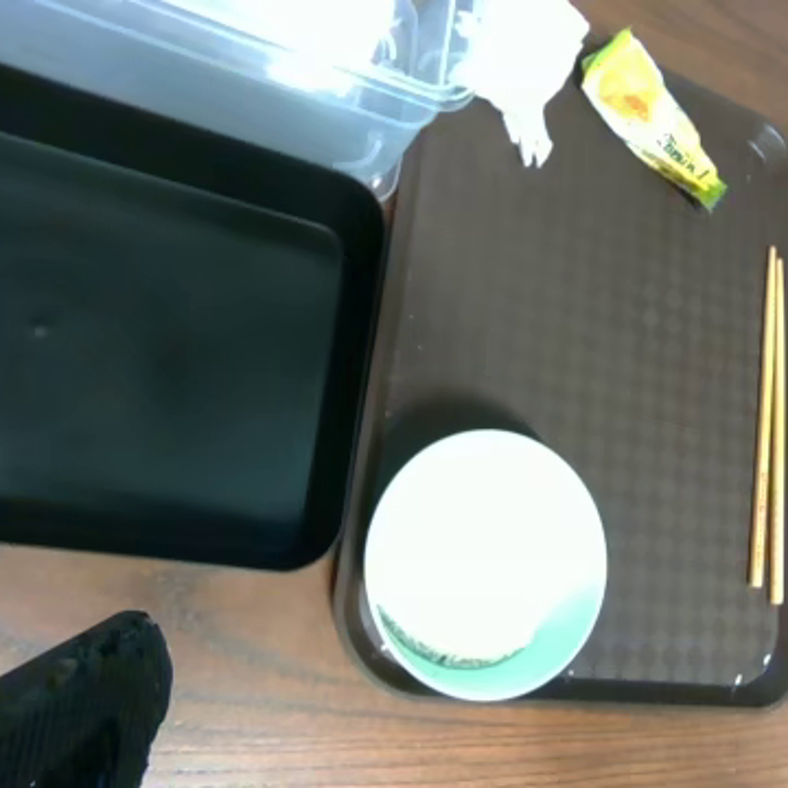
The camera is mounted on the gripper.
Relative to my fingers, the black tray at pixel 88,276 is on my left.
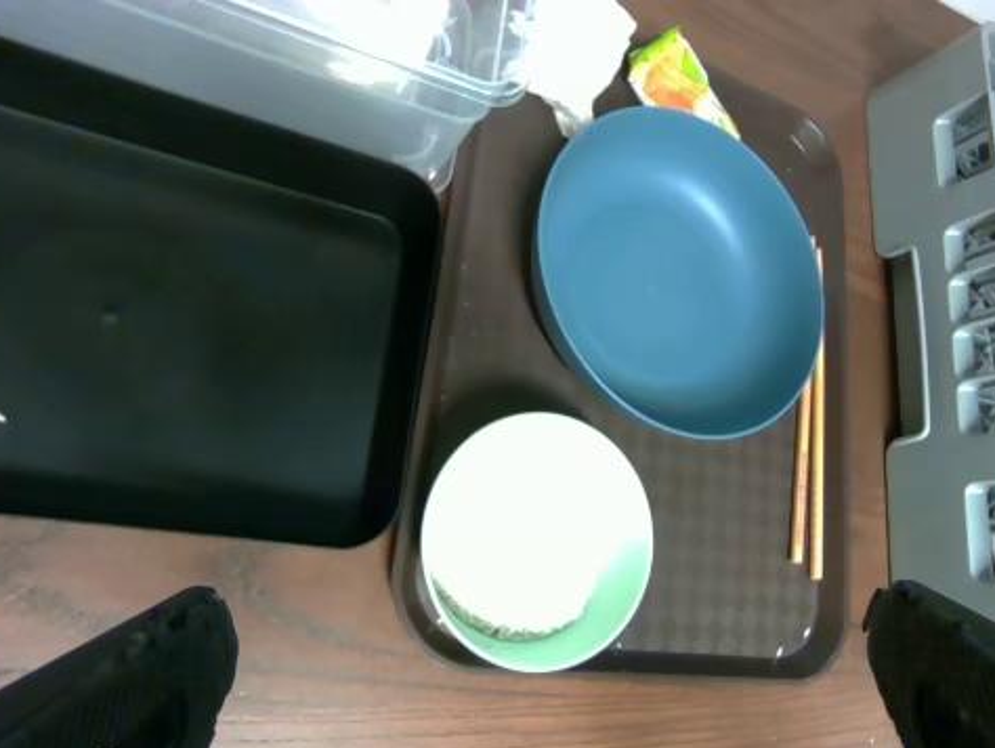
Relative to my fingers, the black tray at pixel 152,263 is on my left.
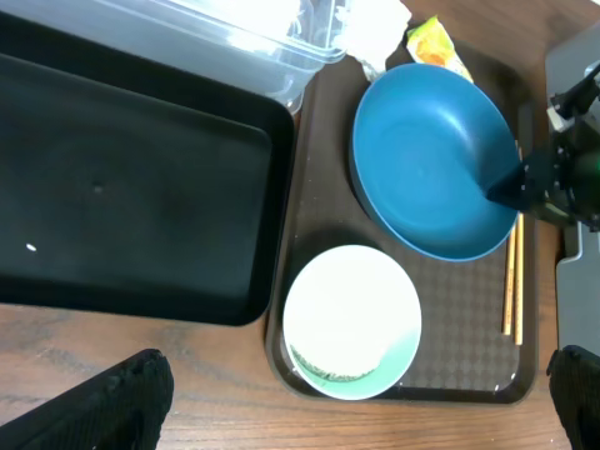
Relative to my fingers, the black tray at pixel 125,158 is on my left.
